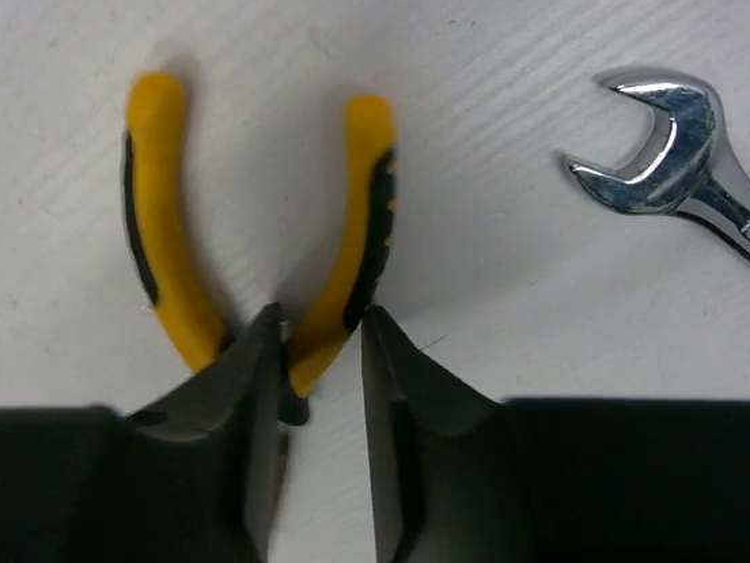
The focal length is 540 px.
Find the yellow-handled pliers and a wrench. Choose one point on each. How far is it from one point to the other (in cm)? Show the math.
Yellow-handled pliers: at (155, 113), depth ≈ 12.2 cm
Wrench: at (688, 174), depth ≈ 12.4 cm
Offset across the image ≈ 12.5 cm
Depth offset = 12.4 − 12.2 = 0.2 cm
Total distance = √(offset across the image² + depth offset²) = √(12.5² + 0.2²) = 12.5 cm
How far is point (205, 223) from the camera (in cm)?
14.1
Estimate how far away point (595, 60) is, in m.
0.12
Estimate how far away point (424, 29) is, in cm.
11.7
